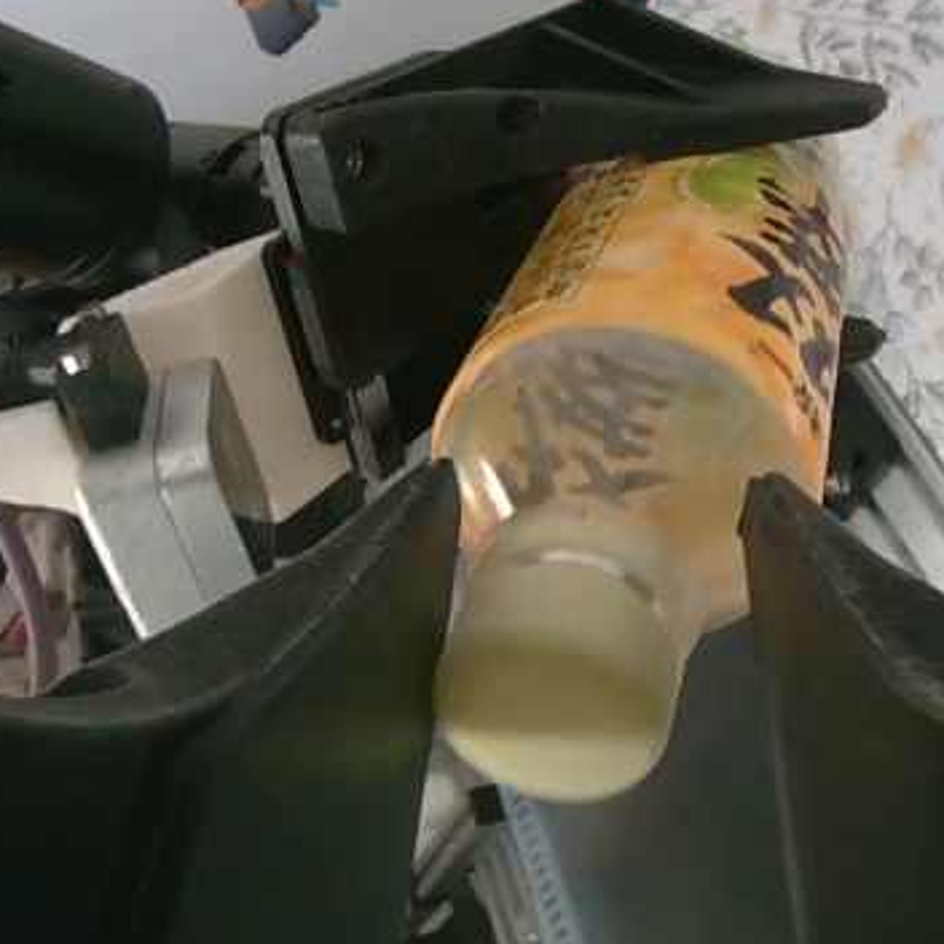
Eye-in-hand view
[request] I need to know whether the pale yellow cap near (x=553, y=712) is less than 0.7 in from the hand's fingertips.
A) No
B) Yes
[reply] A) No
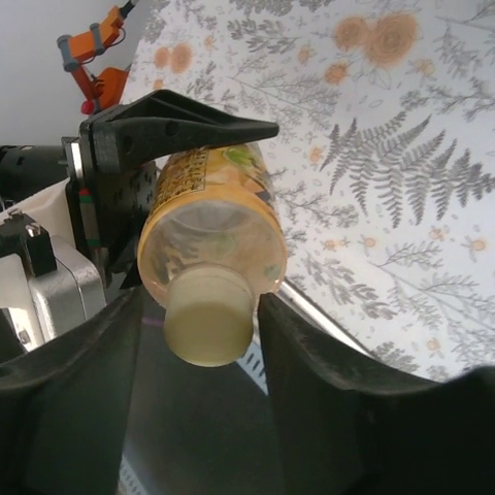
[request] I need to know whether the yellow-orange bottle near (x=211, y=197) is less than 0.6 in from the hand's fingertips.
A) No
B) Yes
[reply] A) No
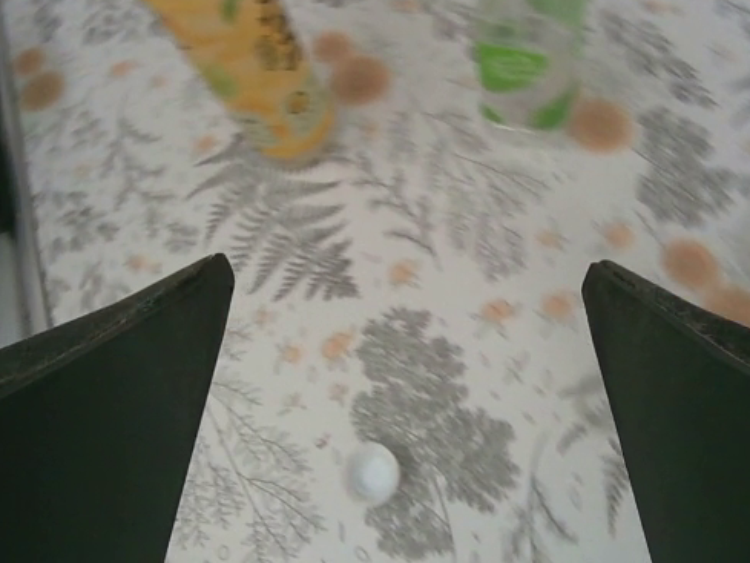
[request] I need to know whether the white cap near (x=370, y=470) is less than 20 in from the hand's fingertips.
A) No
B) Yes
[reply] B) Yes
